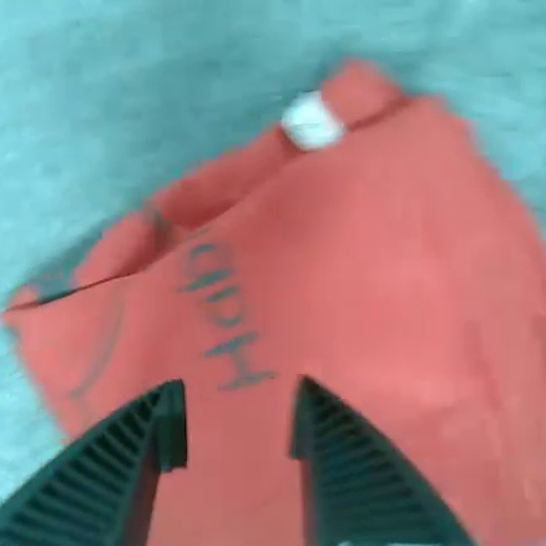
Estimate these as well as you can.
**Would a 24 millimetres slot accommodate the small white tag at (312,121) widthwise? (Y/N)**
Y

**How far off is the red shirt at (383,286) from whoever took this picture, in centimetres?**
17.5 centimetres

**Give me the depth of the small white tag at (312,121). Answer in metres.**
0.163 metres

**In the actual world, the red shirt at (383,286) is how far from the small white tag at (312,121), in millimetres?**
54 millimetres

